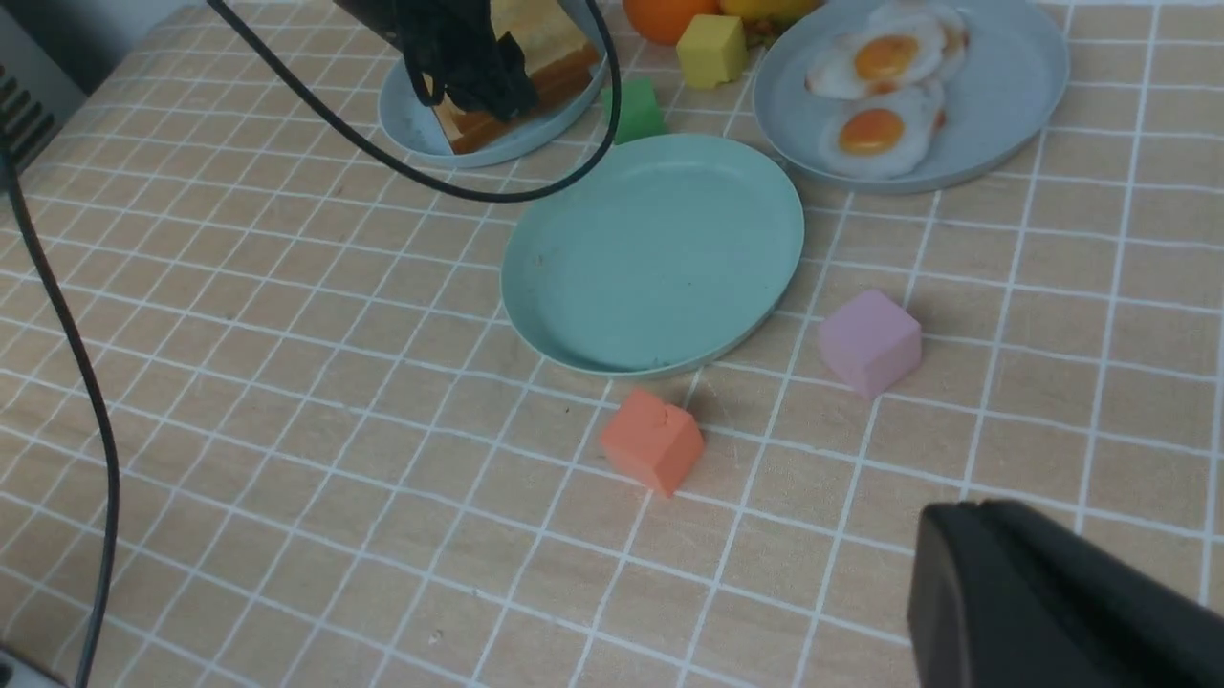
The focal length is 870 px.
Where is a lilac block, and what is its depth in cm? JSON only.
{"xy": [868, 337], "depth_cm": 42.2}
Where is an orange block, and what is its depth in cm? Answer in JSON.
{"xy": [652, 442], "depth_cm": 42.4}
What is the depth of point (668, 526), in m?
0.433
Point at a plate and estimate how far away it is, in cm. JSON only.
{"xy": [652, 261], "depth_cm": 53.3}
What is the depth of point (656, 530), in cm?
43.4
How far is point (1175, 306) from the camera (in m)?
0.425
